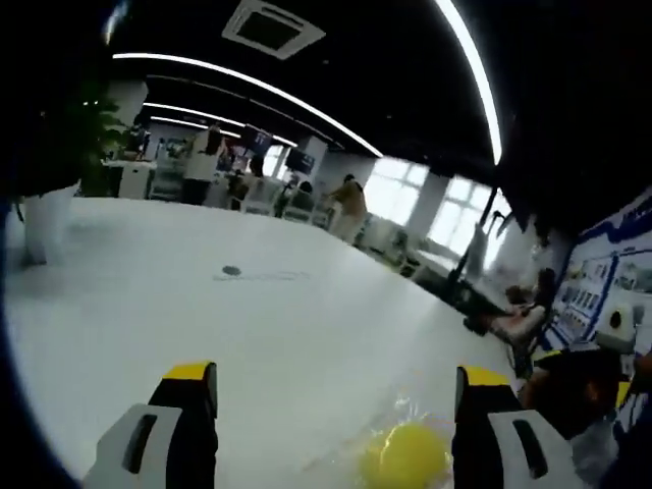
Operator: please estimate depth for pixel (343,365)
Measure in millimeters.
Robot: About 280 millimeters
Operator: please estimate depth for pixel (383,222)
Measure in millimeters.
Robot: About 4870 millimeters
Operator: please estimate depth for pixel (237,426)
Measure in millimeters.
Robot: About 141 millimeters
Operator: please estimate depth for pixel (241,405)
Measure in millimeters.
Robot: About 164 millimeters
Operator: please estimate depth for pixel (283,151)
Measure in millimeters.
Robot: About 5675 millimeters
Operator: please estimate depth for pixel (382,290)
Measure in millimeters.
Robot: About 629 millimeters
